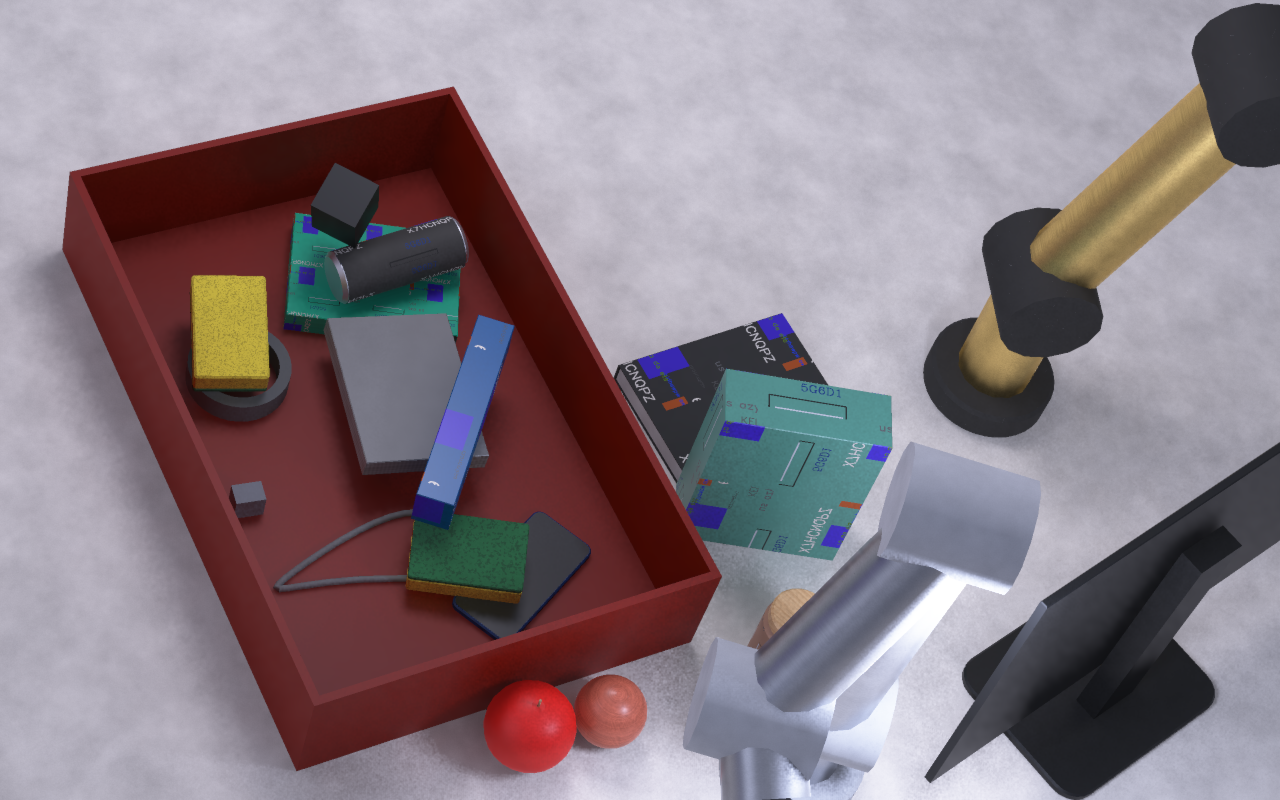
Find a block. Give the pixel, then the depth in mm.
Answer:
(345, 205), 2641 mm

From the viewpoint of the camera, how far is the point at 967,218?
301.0 centimetres

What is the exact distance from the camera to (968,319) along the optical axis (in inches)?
113.47

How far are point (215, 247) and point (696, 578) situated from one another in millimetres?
611

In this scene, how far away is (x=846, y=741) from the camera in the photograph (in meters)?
2.44

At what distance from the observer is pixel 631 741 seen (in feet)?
8.25

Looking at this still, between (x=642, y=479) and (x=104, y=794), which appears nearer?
(x=104, y=794)

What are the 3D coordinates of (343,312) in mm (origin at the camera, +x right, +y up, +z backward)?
(-288, 85, -2716)

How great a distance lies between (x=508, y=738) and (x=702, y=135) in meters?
0.81

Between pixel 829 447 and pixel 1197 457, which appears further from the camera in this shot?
pixel 1197 457

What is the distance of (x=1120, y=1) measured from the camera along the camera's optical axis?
3259 millimetres

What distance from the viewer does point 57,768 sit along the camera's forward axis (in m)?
2.41

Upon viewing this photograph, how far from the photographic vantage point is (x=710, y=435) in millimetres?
2589

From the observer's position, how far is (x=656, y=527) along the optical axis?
8.561ft

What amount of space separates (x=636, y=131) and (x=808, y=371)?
0.35 metres

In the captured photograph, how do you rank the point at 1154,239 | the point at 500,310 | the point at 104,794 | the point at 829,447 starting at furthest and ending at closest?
1. the point at 1154,239
2. the point at 500,310
3. the point at 829,447
4. the point at 104,794

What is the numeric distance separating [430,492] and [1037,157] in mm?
901

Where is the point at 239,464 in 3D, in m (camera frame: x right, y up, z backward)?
(-0.375, -0.060, -2.621)

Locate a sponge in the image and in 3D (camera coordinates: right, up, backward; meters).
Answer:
[469,558], at (-0.157, -0.146, -2.571)
